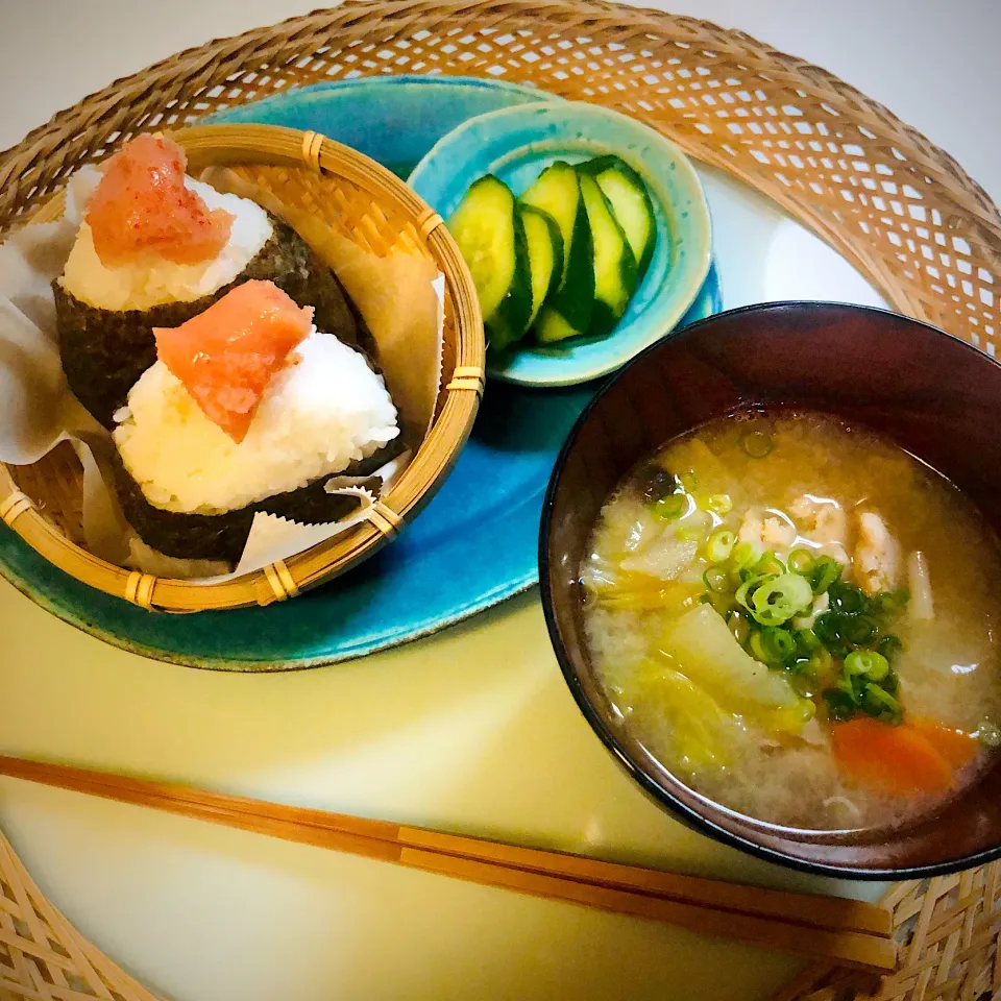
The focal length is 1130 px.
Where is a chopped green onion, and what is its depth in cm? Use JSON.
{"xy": [780, 599], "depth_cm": 27.8}
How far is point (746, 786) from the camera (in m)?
0.272
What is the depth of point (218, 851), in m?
0.307
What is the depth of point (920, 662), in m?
0.283
